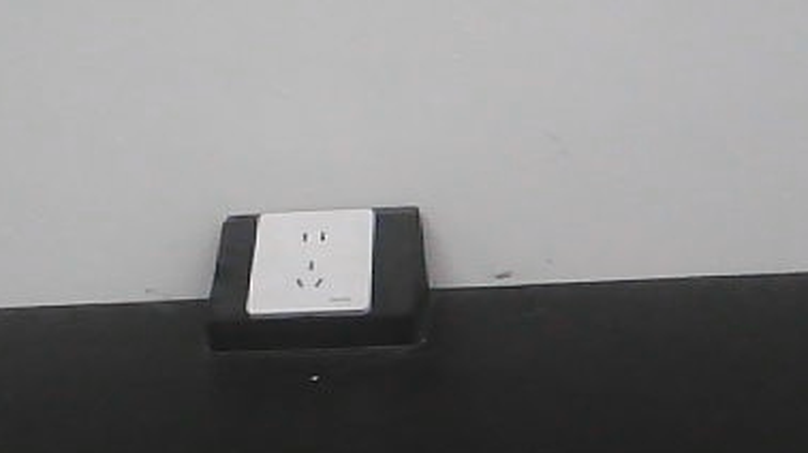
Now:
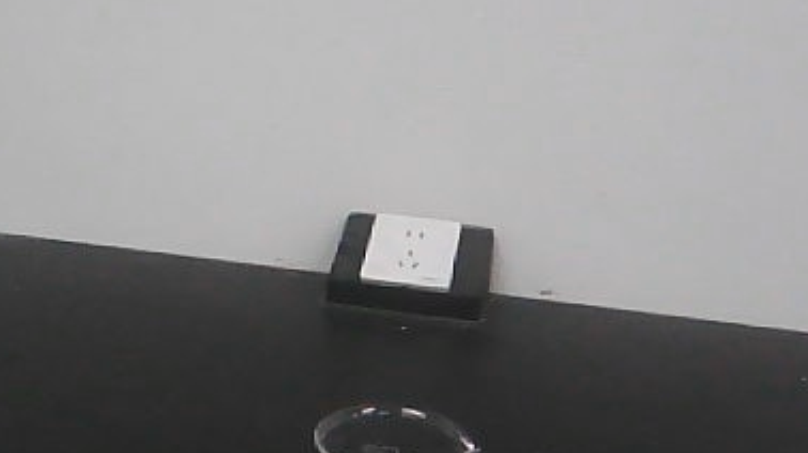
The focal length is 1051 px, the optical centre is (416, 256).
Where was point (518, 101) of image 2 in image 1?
[416, 33]
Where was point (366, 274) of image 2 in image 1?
[256, 307]
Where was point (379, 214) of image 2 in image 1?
[263, 215]
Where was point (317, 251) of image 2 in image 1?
[196, 268]
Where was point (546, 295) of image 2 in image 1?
[503, 280]
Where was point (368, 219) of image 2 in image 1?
[250, 223]
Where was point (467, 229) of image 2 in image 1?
[382, 215]
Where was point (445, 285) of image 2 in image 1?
[364, 304]
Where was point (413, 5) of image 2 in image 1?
out of view
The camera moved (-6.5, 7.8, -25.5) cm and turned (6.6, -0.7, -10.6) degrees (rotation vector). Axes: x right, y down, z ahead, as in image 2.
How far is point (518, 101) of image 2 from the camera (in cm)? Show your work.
In image 1: (416, 33)
Lens distortion: small
Corrected for the turn = (416, 33) rotated by (-6.6, 0.7, 10.6) degrees = (458, 161)
Parallax in x = 458 - 518 = -60 px
Pixels from centre = 458 - 416 = 42 px
Depth = (focal length * move right - pixels from centre * move ahead) / parallax = (1051 * (-6.5) - 42 * (-25.5)) / (-60) = (-6831.5 - (-1071)) / (-60) = -5760.5 / (-60) = 96.0 cm
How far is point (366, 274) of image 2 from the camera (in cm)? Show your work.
In image 1: (256, 307)
Lens distortion: small
Corrected for the turn = (256, 307) rotated by (-6.6, 0.7, 10.6) degrees = (249, 399)
Parallax in y = 399 - 274 = 125 px
Pixels from centre = 399 - 256 = 143 px
Depth = (focal length * move down - pixels from centre * move ahead) / parallax = (1051 * 7.8 - 143 * (-25.5)) / 125 = (8197.8 - (-3646.5)) / 125 = 11844.3 / 125 = 94.8 cm
